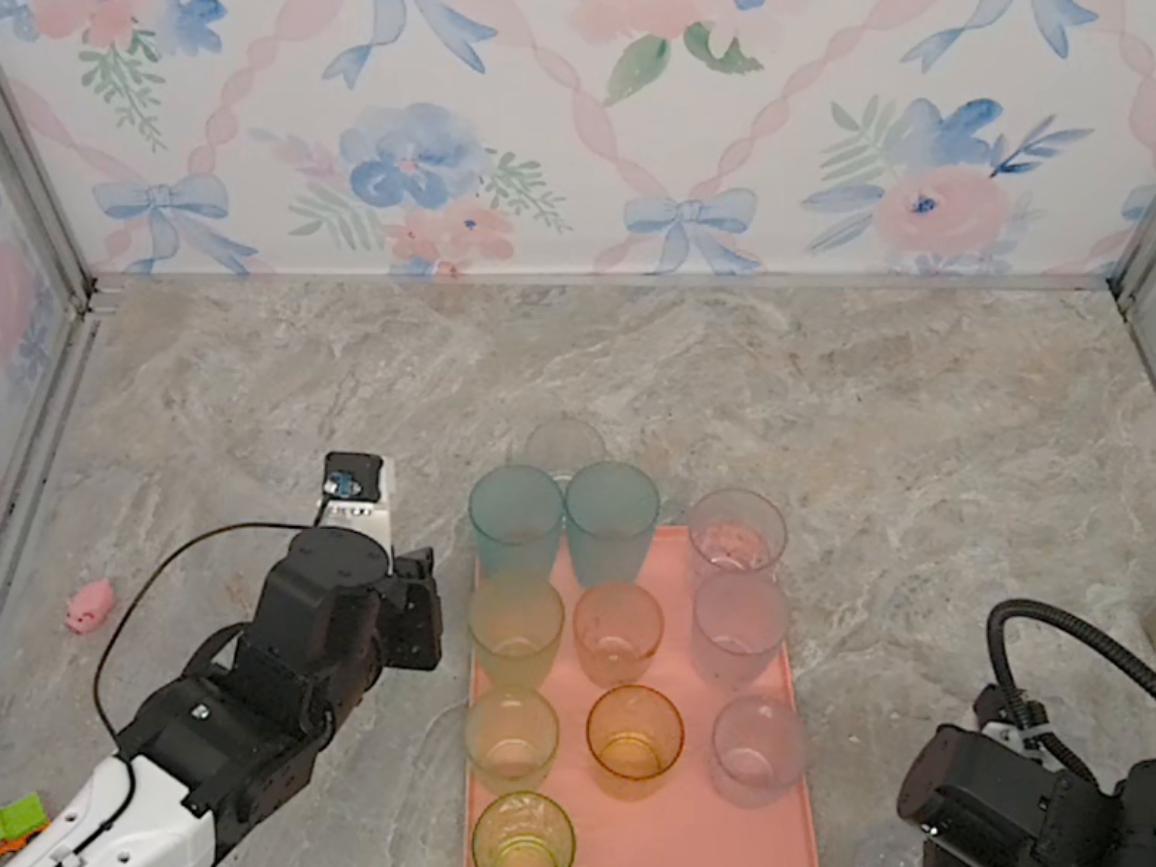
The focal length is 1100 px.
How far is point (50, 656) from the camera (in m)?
0.957
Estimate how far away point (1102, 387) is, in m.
1.157
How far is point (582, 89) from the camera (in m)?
1.102
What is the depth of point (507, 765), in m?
0.894
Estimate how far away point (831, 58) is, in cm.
108.0
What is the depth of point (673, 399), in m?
1.150
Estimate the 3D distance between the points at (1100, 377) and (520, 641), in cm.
69.1
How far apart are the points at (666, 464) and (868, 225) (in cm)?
38.8
